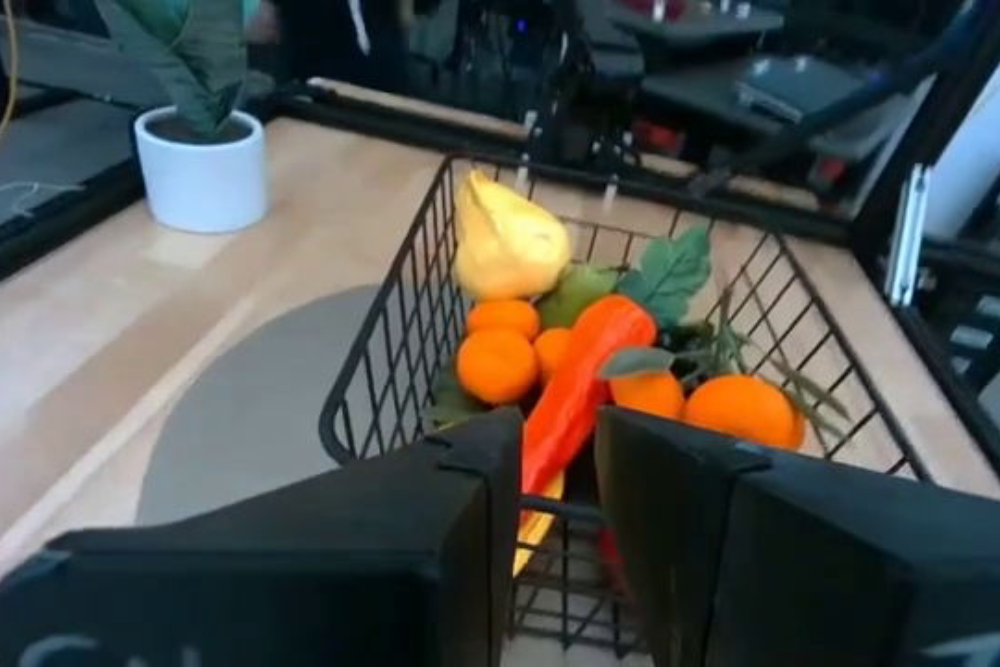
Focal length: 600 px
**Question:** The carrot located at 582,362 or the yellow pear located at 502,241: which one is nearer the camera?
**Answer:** the carrot

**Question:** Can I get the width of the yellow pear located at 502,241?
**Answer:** 0.070 metres

